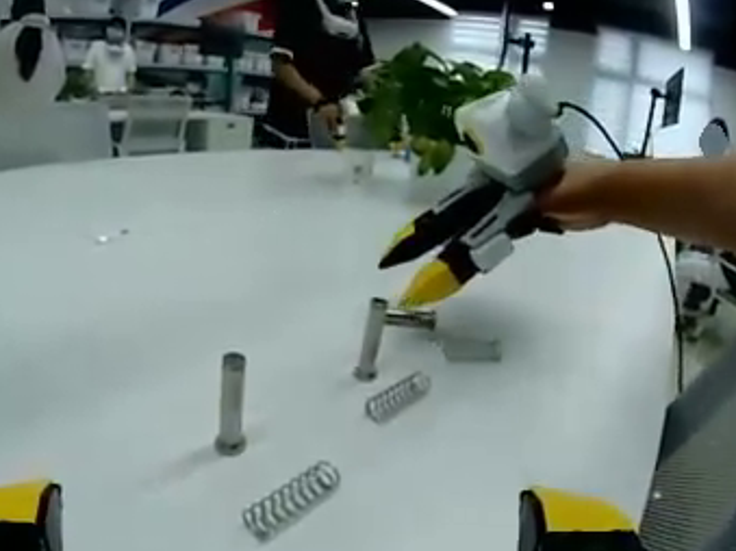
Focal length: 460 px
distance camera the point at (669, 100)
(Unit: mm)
2466 millimeters

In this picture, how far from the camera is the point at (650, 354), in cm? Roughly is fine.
43 centimeters

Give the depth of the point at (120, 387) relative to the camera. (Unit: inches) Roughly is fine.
10 inches

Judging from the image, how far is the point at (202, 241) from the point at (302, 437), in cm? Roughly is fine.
35 centimeters

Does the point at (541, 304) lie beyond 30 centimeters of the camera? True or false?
True

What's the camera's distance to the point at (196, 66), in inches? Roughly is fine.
165 inches

